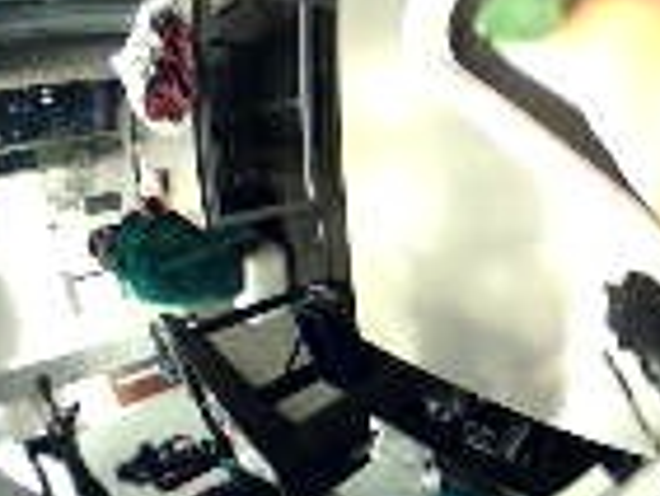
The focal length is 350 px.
Question: Estimate depth: the spot at (578, 353). In cm, please.
Answer: 31.1 cm

Question: delta depth the spot at (465, 334) vs the spot at (634, 208)? In cm, please.
Answer: 28.5 cm

Question: How far away does the spot at (147, 353) sit from the point where this was shot? In cm, please.
Answer: 668.4 cm

Question: Let me know whether the spot at (325, 259) is farther from the camera than 500 cm. Write 1 for yes and 0 for no.
Answer: 0

Question: how far away is the spot at (330, 226) from the camera in this shot
In cm, please.
Answer: 188.9 cm

Question: What's the camera depth reading for the spot at (620, 414)? In cm, please.
Answer: 28.3 cm

Question: what's the real distance the spot at (578, 353) to the spot at (325, 259)
In cm, please.
Answer: 171.0 cm

